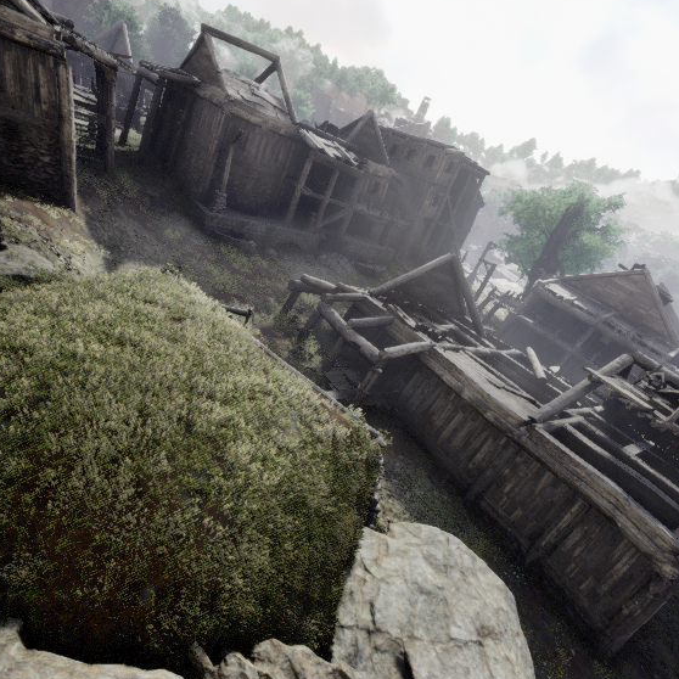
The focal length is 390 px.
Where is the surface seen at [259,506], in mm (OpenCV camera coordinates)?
(-1370, 2849, 6469)

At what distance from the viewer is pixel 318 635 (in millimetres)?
7331

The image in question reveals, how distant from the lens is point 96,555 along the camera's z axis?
509cm

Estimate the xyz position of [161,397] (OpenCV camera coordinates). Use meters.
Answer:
(-3.35, 1.09, 7.09)

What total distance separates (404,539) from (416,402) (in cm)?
629

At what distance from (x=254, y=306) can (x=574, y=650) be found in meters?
17.1

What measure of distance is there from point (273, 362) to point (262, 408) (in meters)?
2.13

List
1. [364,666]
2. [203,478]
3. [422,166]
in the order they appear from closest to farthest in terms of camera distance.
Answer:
[203,478], [364,666], [422,166]

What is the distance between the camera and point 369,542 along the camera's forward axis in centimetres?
987

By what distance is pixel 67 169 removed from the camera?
14974 millimetres

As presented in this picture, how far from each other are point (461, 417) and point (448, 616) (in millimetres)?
7267

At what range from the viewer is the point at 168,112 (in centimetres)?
2766

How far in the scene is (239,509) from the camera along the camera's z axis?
250 inches

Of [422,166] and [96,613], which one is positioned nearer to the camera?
[96,613]

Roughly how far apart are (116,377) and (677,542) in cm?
1372

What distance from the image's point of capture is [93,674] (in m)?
4.03

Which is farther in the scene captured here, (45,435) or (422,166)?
(422,166)

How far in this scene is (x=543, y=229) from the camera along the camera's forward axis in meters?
39.5

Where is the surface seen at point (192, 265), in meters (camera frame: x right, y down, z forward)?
(-7.48, -3.72, 19.50)

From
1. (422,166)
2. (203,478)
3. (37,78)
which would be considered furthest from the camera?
(422,166)

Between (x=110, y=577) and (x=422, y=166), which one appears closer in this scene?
(x=110, y=577)

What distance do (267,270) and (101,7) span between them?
46.4 m

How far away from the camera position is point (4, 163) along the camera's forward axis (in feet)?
45.8
